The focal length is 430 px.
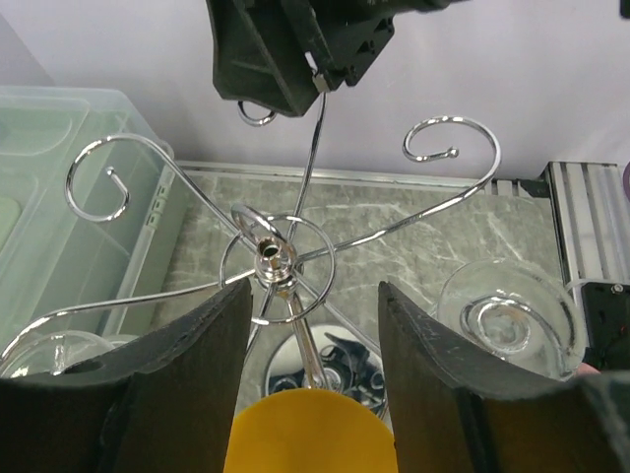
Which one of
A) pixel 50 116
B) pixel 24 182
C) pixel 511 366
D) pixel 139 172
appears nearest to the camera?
pixel 511 366

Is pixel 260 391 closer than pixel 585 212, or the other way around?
pixel 260 391

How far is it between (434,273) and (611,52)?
12.42 inches

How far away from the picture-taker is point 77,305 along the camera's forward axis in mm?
388

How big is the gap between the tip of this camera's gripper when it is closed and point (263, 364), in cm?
37.9

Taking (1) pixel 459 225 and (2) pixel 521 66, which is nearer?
(2) pixel 521 66

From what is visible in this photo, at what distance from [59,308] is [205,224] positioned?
0.258m

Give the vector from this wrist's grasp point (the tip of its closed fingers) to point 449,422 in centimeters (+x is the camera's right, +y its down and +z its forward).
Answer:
(2.0, 0.9, -8.8)

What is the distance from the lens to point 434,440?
7.0 cm

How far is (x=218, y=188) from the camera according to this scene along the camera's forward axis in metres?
0.640

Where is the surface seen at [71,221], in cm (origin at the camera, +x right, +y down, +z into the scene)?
(-21.8, -1.4, 38.7)

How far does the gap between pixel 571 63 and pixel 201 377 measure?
54.0cm

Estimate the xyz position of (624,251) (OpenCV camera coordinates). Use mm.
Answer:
(401, 20, 530)

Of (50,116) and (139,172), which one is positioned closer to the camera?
(50,116)

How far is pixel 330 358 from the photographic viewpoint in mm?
483

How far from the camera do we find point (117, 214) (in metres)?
0.418

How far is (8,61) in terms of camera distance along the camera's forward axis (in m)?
0.534

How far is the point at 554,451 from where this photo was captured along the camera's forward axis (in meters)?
0.040

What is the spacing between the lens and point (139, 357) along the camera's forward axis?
0.082m

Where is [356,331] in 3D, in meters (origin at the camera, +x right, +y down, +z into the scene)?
(0.050, 0.112, 0.501)

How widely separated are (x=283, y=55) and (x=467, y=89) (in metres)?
0.407

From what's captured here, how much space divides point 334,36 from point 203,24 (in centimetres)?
38.5

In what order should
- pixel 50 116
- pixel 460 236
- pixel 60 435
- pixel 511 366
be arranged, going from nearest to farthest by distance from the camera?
pixel 60 435 < pixel 511 366 < pixel 50 116 < pixel 460 236

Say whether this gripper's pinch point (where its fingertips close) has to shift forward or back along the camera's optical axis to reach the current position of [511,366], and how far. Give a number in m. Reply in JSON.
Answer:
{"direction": "back", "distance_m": 0.073}

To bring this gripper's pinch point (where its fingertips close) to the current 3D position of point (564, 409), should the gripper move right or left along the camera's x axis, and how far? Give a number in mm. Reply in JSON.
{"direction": "right", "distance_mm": 23}

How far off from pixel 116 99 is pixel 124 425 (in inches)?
18.36

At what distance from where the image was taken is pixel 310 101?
20.0 centimetres
